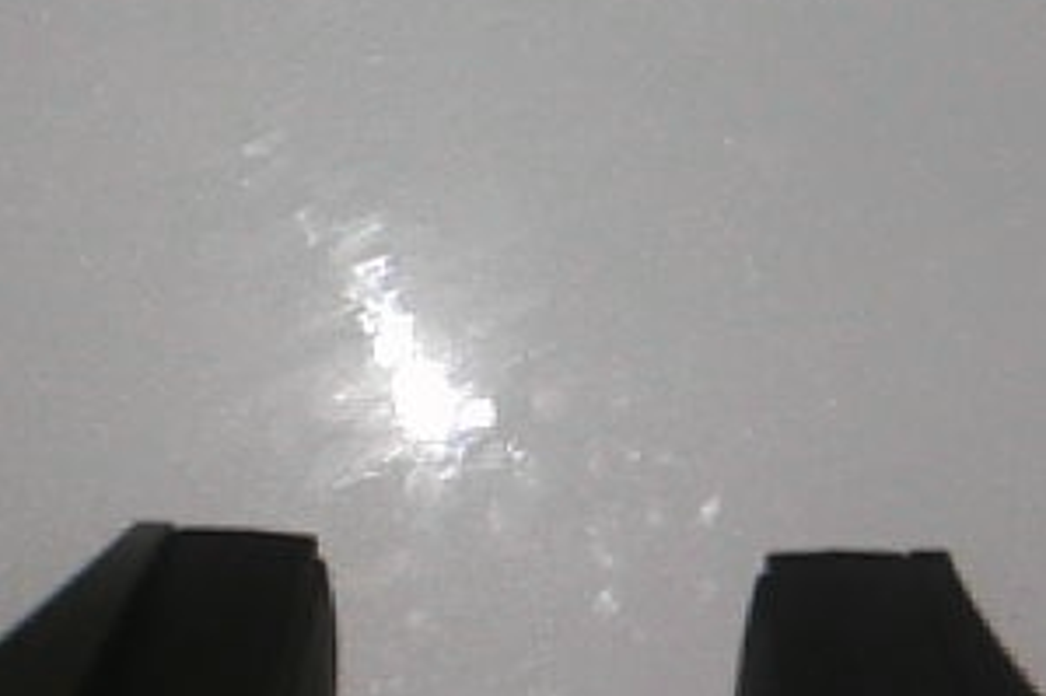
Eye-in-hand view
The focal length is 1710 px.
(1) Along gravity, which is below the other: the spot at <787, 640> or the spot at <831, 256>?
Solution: The one that's lower is the spot at <831, 256>.
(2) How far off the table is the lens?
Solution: The lens's height over the table is 310 mm.
